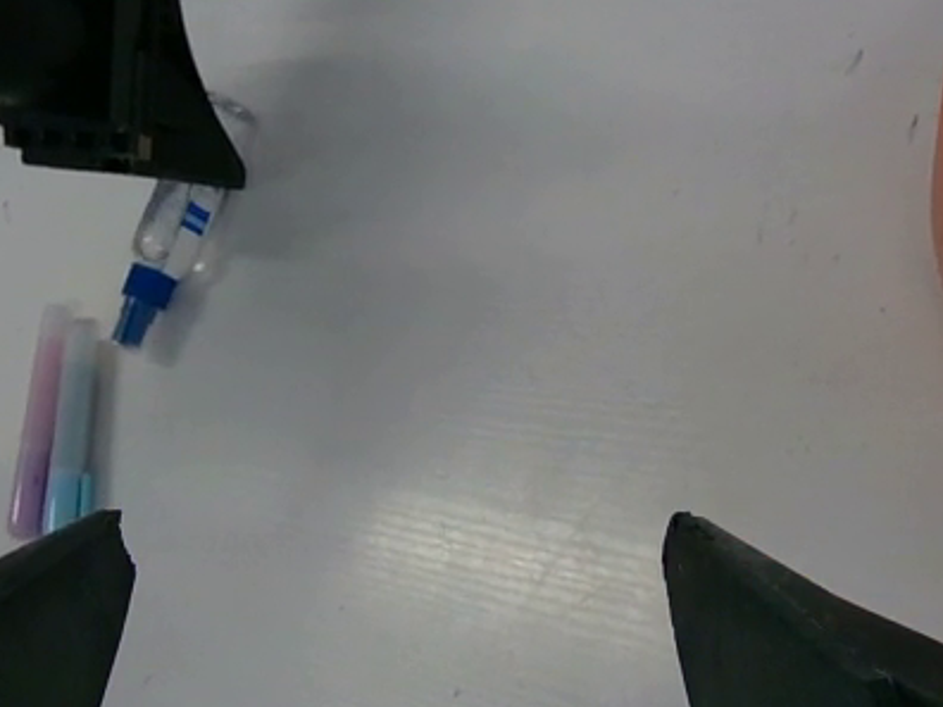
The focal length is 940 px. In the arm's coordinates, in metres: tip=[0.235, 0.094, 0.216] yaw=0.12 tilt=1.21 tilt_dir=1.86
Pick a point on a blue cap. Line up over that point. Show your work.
Blue cap: at (148, 289)
Going straight down, the gripper lands at: (661, 630)
Gap right in the image ≈ -0.220 m
Gap up in the image ≈ 0.160 m
Image right, in the arm's axes = (cos(yaw), sin(yaw)) = (cos(0.12), sin(0.12)) = (0.993, 0.120)
Image up, in the arm's axes = (-sin(yaw), cos(yaw)) = (-0.120, 0.993)
Move = gap right × image right + gap up × image up = -0.220 × (0.993, 0.120) + 0.160 × (-0.120, 0.993) = (-0.238, 0.132) m
New position = tip + move = (0.235, 0.094) + (-0.238, 0.132) = (-0.003, 0.226) m
Distance to move = √((-0.238)² + 0.132²) = 0.272 m
Lined up already (within 0.02 m)? 0.272 ≥ 0.02, so no
